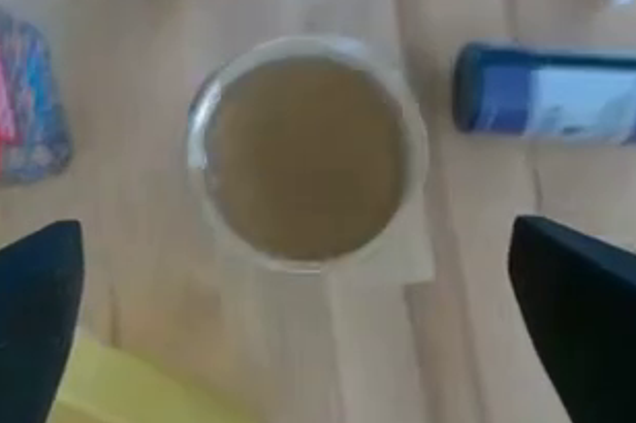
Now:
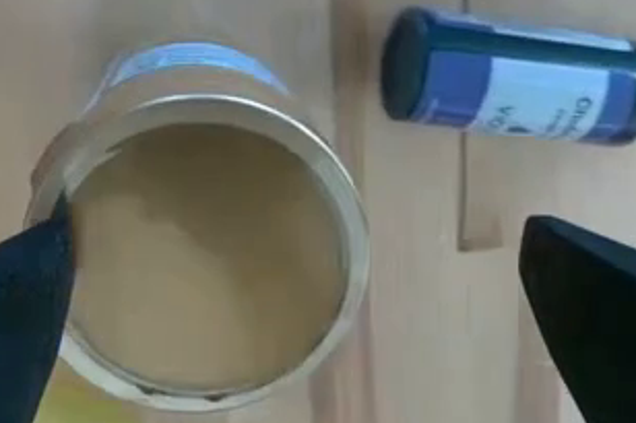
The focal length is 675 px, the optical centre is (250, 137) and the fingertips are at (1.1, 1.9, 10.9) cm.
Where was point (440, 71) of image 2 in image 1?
[493, 85]
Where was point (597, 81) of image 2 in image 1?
[630, 85]
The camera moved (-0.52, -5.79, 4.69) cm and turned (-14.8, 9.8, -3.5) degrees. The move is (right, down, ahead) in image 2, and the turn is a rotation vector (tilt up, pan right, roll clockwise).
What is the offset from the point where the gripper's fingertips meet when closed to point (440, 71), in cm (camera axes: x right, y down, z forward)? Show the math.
Match in image 1: (493, 85)
Lens distortion: small
Without the rotation = (493, 85) rotated by (14.8, -9.8, 3.5) degrees = (385, -80)
Parallax in y = -80 - 71 = -151 px
Pixels from centre = -80 - 137 = -217 px
Depth = (focal length × move down - pixels from centre × move ahead) / parallax = (675 × (-5.79) - (-217) × 4.69) / (-151) = (-3908.25 - (-1017.73)) / (-151) = -2890.52 / (-151) = 19.1 cm
Right of the camera = (x - centre x) × depth / focal length = (440 - 250) × 19.1 / 675 = 5.4 cm
Down from the camera = (y - centre y) × depth / focal length = (71 - 137) × 19.1 / 675 = -1.9 cm
Offset = (right, down, depth) - fingertips = (5.4, -1.9, 19.1) - (1.1, 1.9, 10.9) = (4.3, -3.8, 8.2) cm
Between the fingers? no
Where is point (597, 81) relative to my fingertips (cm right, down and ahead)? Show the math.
Match in image 1: (630, 85)
Lens distortion: small
Without the rotation = (630, 85) rotated by (14.8, -9.8, 3.5) degrees = (511, -67)
Parallax in y = -67 - 81 = -148 px
Pixels from centre = -67 - 137 = -204 px
Depth = (focal length × move down - pixels from centre × move ahead) / parallax = (675 × (-5.79) - (-204) × 4.69) / (-148) = (-3908.25 - (-956.76)) / (-148) = -2951.49 / (-148) = 19.9 cm
Right of the camera = (x - centre x) × depth / focal length = (597 - 250) × 19.9 / 675 = 10.2 cm
Down from the camera = (y - centre y) × depth / focal length = (81 - 137) × 19.9 / 675 = -1.7 cm
Offset = (right, down, depth) - fingertips = (10.2, -1.7, 19.9) - (1.1, 1.9, 10.9) = (9.1, -3.6, 9.0) cm
Between the fingers? no
